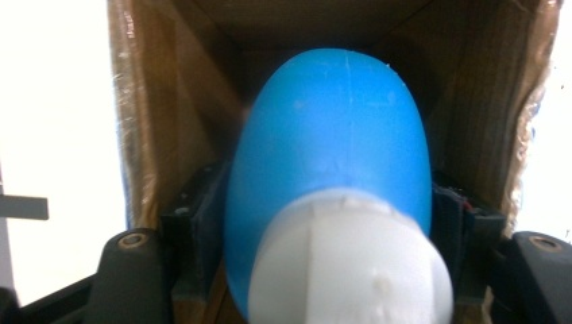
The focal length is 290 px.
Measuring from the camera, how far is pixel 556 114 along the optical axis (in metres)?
0.228

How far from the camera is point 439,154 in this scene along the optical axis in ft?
0.312

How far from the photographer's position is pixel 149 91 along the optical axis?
0.246 ft

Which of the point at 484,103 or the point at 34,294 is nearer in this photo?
the point at 484,103

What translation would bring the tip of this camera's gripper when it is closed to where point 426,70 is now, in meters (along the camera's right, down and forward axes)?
(0.048, -0.045, 0.005)

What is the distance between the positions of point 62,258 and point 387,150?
323 millimetres

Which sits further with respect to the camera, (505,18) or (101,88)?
(101,88)

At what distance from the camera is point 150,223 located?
0.068 meters

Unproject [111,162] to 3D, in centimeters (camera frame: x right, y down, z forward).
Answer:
(-15.2, 0.0, 25.2)

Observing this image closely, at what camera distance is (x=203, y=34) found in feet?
0.393

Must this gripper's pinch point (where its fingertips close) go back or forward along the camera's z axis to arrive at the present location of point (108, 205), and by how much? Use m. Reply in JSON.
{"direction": "forward", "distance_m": 0.147}

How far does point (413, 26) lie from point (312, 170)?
0.335ft

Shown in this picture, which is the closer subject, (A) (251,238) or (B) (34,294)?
(A) (251,238)

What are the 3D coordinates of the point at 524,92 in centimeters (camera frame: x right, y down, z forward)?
(5.7, -1.7, 7.0)

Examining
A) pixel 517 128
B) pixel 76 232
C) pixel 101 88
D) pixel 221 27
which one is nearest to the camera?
pixel 517 128

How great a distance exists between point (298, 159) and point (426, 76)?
7.9 centimetres

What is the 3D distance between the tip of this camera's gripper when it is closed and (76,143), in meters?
0.238

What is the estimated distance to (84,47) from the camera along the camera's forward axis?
0.237 meters

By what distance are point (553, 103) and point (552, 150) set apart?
0.037 m

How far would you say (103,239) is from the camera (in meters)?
0.267

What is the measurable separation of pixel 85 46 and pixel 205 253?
248mm

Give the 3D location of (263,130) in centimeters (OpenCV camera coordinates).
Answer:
(-0.6, -0.9, 7.9)

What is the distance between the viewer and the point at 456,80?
97 millimetres

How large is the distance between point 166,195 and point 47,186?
26.4 cm

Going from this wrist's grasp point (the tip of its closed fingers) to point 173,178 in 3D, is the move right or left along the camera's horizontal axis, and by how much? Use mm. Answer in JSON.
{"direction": "left", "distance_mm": 39}

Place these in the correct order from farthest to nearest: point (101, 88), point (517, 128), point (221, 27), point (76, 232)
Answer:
point (76, 232) > point (101, 88) > point (221, 27) > point (517, 128)

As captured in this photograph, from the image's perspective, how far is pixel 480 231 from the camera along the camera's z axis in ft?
0.215
